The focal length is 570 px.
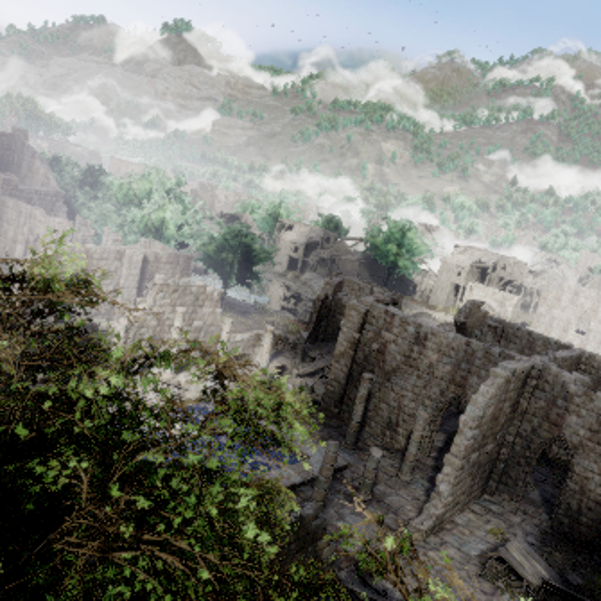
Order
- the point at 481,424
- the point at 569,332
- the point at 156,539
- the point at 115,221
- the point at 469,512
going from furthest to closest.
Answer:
the point at 569,332 > the point at 115,221 > the point at 469,512 > the point at 481,424 > the point at 156,539

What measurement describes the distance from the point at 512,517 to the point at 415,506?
4.76 meters

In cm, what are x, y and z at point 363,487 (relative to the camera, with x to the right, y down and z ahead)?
(276, 799, 2387)

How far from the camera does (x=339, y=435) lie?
30270 mm

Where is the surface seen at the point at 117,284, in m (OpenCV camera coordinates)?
(-13.59, -1.02, 46.17)

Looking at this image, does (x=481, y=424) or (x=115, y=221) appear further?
(x=115, y=221)

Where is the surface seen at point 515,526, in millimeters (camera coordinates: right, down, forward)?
(9655, 10163, 24169)

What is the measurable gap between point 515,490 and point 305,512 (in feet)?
50.3

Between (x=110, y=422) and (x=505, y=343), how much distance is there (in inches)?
1302

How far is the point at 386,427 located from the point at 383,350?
4224mm

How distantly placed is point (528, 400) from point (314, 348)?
20278 mm

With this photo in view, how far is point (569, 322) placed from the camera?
7061cm

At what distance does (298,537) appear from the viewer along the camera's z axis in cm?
1490

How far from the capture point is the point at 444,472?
22.7 m

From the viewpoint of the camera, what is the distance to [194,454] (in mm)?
6107

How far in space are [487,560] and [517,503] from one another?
557 cm

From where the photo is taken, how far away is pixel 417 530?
2141 cm

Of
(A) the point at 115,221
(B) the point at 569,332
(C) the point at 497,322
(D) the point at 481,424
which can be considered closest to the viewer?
(D) the point at 481,424

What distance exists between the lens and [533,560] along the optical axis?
2065cm

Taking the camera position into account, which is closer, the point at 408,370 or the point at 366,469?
the point at 366,469

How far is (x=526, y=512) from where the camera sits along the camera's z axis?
25.5 metres

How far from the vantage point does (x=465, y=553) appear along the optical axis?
21.5m

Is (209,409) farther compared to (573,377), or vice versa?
(209,409)
